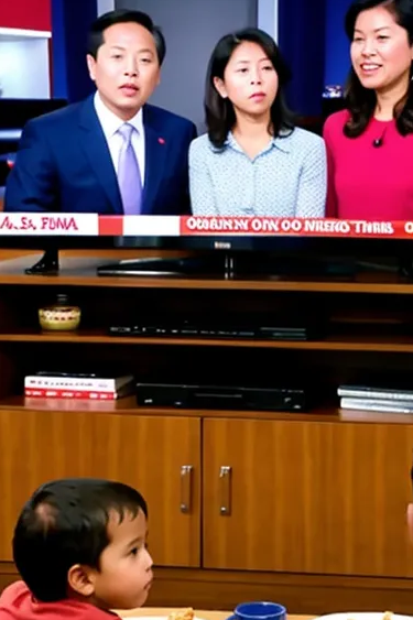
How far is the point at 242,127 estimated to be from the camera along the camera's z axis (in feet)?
12.3

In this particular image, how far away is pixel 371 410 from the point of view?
3623mm

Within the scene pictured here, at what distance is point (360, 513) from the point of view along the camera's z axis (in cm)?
356

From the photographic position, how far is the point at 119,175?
3.79 meters

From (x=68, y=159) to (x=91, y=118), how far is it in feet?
0.41

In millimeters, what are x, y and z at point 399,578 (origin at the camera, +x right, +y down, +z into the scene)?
(484, 675, 3558)

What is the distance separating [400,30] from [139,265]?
0.94 meters

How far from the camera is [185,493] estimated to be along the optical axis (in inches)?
142

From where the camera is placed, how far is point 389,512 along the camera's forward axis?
354 cm

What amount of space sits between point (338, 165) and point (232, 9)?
0.50 meters

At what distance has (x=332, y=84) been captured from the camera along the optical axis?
3.69 meters

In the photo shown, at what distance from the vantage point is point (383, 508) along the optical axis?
3548 mm

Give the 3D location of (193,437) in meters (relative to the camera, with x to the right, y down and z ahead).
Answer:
(-0.03, 0.33, 3.62)

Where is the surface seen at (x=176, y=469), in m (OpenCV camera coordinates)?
(-0.08, 0.41, 3.63)

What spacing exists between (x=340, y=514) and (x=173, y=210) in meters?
0.92

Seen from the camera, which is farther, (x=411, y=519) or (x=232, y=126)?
(x=232, y=126)

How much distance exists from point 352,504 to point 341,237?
70 cm

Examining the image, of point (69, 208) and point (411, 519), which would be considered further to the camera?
point (69, 208)

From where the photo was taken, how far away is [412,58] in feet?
11.9

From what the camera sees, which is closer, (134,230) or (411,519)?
(411,519)

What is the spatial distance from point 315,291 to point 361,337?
197 mm
